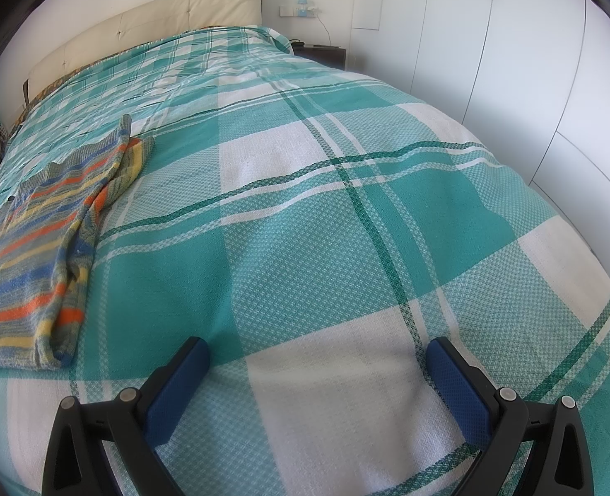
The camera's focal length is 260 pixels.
[request] distance from camera to point x=491, y=399? (Unit: cm)
[reply] roughly 5.0 cm
[request] Estimate how far from the lens point x=104, y=325 is. (Unit: cm)
[reply] roughly 9.1 cm
[request] Taking 9.3 cm as the threshold, is point x=465, y=161 beyond it from the camera? Return a boolean.
[reply] true
[request] Distance of point x=467, y=412 from the lens? (Unit: cm)
[reply] roughly 5.5 cm
